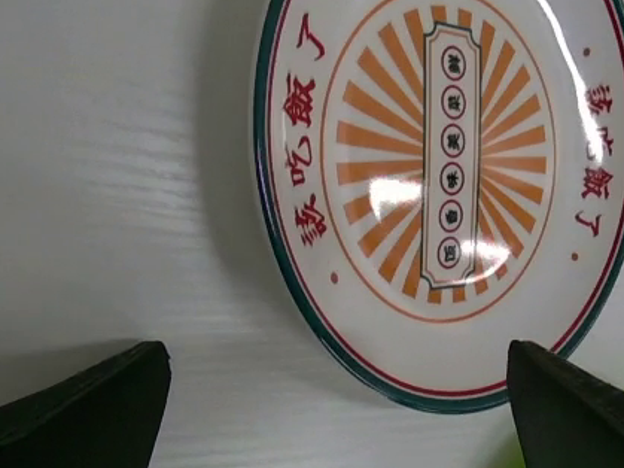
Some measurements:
(1) Is point [489, 340] further back in the scene than point [180, 170]? Yes or no?
Solution: yes
(2) Is point [358, 315] further back in the scene than point [463, 36]? Yes or no?
Solution: no
(3) Is point [590, 441] further back in the scene than point [370, 294]? Yes or no?
Solution: no
(4) What distance separates point [356, 152] from the camera? (Unit: centimeters)
Solution: approx. 18.1 cm
(5) Give an estimate of the distance between point [358, 315] and point [356, 152]. (Unit: centimeters)
Solution: approx. 5.0 cm
(6) Distance of point [463, 36] relative to point [180, 170]? (Unit: centimeters)
Solution: approx. 11.1 cm
